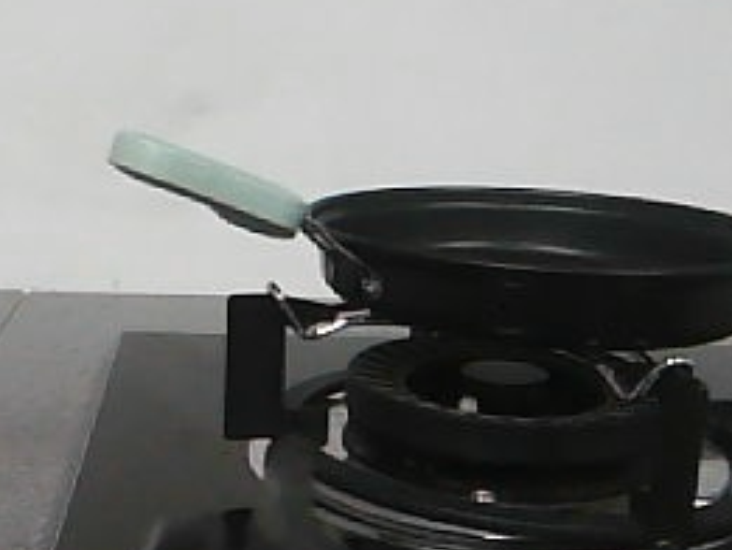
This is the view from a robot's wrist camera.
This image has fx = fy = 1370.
Input: What's the depth to the spot at pixel (466, 122) in m? No need to be exact.
Output: 0.74
Input: Guess how far the spot at pixel (371, 315) is from the lens. Use m. No need to be exact.
Output: 0.43
Input: Which is nearer to the camera, would you say: the spot at pixel (138, 517) or the spot at pixel (705, 60)?
Output: spot at pixel (138, 517)
Input: How far from the spot at pixel (371, 315) is the spot at pixel (138, 517) in m? No need to be exact.
Output: 0.10
Input: How far into the scene is the spot at pixel (581, 49), counting from the camera in m? No need to be exact.
Output: 0.74
Input: How far off is the spot at pixel (604, 141) from whoever took this picture in m? No need to be exact.
Output: 0.75
